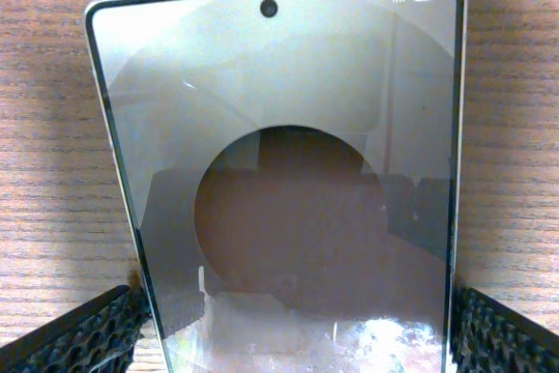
Need the vertical delta between the gripper's pointing axis and the phone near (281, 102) in tool coordinates. (Unit: inches) Return JSON. Use signs: + is down.
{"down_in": -2.2}
How far to the side of the end effector does the phone lie? (Unit: inches) Return JSON. Positive means right.
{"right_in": -0.1}
